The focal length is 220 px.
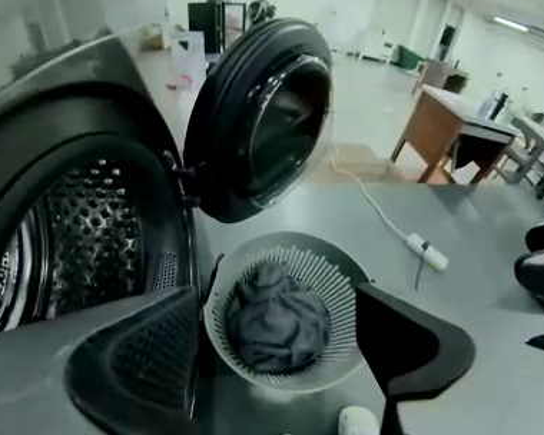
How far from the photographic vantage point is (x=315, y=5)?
3.614 metres

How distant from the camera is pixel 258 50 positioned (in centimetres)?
25.1

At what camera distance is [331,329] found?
599 millimetres

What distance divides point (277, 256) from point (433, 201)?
3.302 ft

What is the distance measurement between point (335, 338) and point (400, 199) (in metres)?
0.793

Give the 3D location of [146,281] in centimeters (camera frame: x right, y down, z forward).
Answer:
(-22.3, 12.0, 35.9)

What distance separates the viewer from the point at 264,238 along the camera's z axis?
0.505 m

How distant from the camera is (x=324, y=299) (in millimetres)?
644

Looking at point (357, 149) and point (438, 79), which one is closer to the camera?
point (357, 149)

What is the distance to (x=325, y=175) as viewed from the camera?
1.229 metres

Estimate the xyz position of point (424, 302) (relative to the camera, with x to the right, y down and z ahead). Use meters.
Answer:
(0.557, 0.333, 0.696)

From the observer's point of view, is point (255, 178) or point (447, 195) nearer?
point (255, 178)

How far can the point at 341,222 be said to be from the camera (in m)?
0.900

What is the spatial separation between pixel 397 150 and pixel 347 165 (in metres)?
0.406

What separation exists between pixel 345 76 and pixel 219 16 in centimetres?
252.6

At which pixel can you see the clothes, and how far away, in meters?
[275,318], 0.518 meters

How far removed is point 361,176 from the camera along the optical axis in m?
1.254

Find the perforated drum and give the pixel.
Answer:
(82, 248)

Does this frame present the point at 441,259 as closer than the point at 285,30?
No
